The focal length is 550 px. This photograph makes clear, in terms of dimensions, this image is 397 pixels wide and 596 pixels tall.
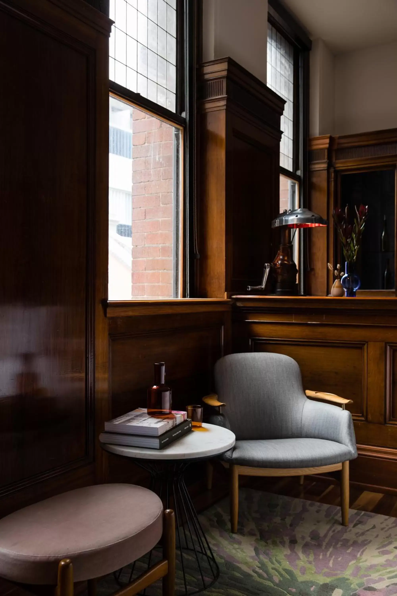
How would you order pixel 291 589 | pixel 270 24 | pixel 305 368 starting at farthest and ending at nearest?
pixel 270 24, pixel 305 368, pixel 291 589

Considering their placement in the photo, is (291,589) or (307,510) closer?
(291,589)

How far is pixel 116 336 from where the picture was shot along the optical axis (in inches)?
96.2

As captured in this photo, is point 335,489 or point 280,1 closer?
point 335,489

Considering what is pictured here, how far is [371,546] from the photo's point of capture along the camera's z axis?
245cm

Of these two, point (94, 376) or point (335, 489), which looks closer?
point (94, 376)

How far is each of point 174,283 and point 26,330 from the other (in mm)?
1537

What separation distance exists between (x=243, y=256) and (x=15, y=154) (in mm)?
2143

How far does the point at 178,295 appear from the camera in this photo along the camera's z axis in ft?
11.2

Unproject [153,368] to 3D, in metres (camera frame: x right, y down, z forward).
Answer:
(-0.22, 0.35, 2.69)

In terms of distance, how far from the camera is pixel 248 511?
2.82 meters

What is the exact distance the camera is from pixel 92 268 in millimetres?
2248

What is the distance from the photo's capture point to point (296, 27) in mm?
5117

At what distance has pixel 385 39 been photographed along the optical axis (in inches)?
217

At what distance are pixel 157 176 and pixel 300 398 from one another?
150 centimetres

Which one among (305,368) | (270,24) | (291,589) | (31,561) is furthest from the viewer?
(270,24)

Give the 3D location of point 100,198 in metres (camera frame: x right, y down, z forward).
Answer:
(-0.41, -0.41, 2.30)

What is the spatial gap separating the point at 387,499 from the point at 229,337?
1.31 meters

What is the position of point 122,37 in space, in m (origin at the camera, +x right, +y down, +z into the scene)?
(-0.40, -1.36, 2.86)

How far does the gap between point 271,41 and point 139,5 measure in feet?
6.94

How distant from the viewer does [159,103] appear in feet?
10.6

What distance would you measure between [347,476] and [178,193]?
189 centimetres

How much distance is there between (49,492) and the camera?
2.03m
